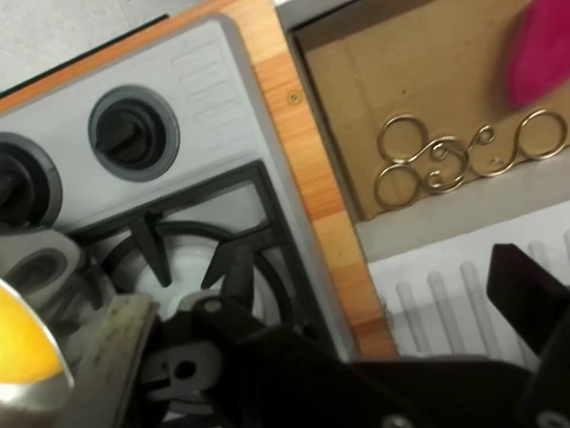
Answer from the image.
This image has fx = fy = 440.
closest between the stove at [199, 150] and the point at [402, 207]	The stove at [199, 150]
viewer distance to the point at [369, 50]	298 mm
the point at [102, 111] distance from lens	229 mm
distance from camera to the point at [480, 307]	241 mm
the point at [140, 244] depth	224 mm
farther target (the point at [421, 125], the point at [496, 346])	The point at [421, 125]
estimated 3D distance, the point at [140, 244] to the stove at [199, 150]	57 mm
